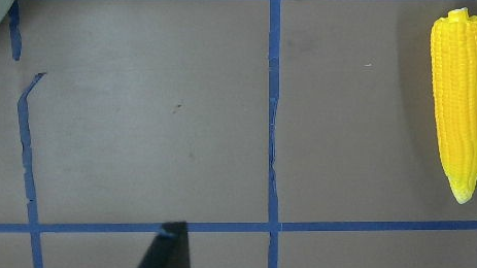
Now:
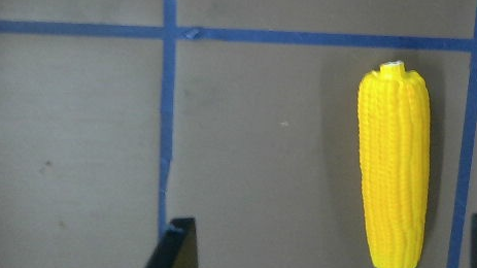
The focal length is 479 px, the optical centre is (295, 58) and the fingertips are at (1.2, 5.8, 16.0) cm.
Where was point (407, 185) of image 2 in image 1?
[474, 105]
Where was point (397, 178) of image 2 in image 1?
[466, 100]
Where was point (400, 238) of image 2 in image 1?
[469, 148]
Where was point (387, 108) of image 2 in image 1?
[458, 44]
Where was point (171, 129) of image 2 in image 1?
[277, 73]
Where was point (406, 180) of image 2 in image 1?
[473, 102]
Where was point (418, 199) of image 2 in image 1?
out of view
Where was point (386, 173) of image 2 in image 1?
[457, 96]
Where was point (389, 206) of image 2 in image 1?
[460, 123]
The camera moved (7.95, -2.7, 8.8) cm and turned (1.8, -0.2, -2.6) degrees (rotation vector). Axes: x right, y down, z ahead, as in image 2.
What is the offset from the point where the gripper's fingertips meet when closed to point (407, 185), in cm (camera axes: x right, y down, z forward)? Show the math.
Same point in image 1: (474, 105)
Lens distortion: small
Corrected for the turn = (474, 105) rotated by (-1.8, 0.2, 2.6) degrees = (474, 128)
Disparity in x = 474 - 407 = 67 px
Pixels from centre = 474 - 295 = 179 px
Depth = (focal length * move right - pixels from centre * move ahead) / disparity = (479 * 7.95 - 179 * 8.8) / 67 = (3808.05 - 1575.2) / 67 = 2232.85 / 67 = 33.3 cm
Right of the camera = (x - centre x) * depth / focal length = (407 - 295) * 33.3 / 479 = 7.8 cm
Down from the camera = (y - centre y) * depth / focal length = (185 - 58) * 33.3 / 479 = 8.8 cm
From the fingertips = (right, down, depth) - fingertips = (7.8, 8.8, 33.3) - (1.2, 5.8, 16.0) = (6.6, 3.0, 17.3) cm
Between the fingers? no
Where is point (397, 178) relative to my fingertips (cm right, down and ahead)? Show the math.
Same point in image 1: (466, 100)
Lens distortion: small
Corrected for the turn = (466, 100) rotated by (-1.8, 0.2, 2.6) degrees = (466, 123)
Disparity in x = 466 - 397 = 69 px
Pixels from centre = 466 - 295 = 171 px
Depth = (focal length * move right - pixels from centre * move ahead) / disparity = (479 * 7.95 - 171 * 8.8) / 69 = (3808.05 - 1504.8) / 69 = 2303.25 / 69 = 33.4 cm
Right of the camera = (x - centre x) * depth / focal length = (397 - 295) * 33.4 / 479 = 7.1 cm
Down from the camera = (y - centre y) * depth / focal length = (178 - 58) * 33.4 / 479 = 8.4 cm
From the fingertips = (right, down, depth) - fingertips = (7.1, 8.4, 33.4) - (1.2, 5.8, 16.0) = (5.9, 2.6, 17.4) cm
Between the fingers? no
